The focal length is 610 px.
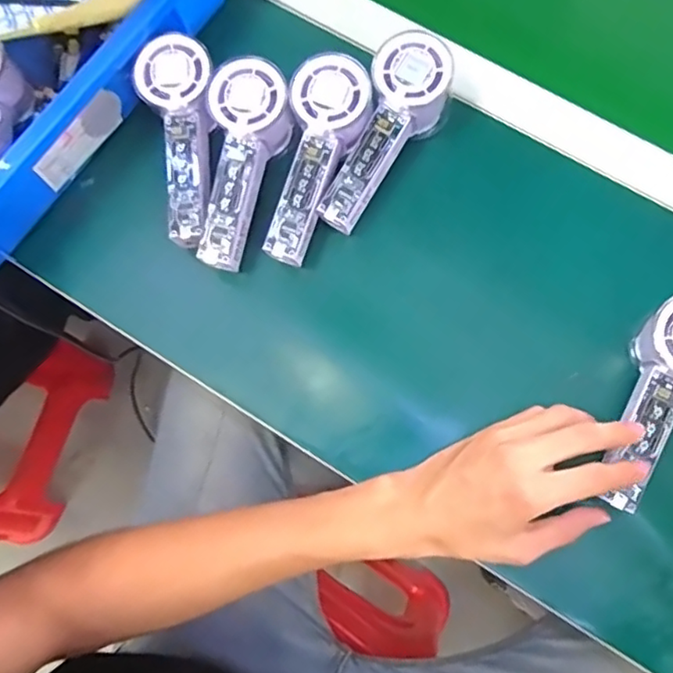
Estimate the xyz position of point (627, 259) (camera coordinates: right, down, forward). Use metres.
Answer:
(0.231, -0.061, 0.462)

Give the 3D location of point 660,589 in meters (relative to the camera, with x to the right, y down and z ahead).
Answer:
(0.217, 0.169, 0.388)

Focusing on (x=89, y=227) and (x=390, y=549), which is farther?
(x=89, y=227)

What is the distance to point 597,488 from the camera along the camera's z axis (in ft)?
1.141

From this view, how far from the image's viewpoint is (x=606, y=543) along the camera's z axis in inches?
15.55

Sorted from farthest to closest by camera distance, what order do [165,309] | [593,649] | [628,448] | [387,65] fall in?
[593,649] > [165,309] > [387,65] > [628,448]

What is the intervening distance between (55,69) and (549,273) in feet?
1.424

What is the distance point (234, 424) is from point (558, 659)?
1.283 feet

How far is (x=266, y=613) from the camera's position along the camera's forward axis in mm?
567

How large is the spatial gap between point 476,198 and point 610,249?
0.114m

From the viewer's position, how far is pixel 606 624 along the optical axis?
396 mm

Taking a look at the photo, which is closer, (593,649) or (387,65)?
(387,65)

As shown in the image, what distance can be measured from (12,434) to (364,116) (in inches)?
48.60

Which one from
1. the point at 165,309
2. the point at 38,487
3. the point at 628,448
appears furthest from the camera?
the point at 38,487

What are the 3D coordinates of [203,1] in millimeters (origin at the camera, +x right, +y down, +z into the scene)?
(-104, -267, 494)

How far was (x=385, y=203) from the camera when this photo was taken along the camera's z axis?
1.552ft

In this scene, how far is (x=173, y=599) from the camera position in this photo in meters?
0.391

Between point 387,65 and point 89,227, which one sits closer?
point 387,65

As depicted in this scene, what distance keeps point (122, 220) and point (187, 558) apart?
276 millimetres

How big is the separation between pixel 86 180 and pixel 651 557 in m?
0.511

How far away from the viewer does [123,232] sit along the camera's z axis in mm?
512

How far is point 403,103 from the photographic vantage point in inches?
17.27

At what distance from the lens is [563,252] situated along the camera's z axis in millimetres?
468
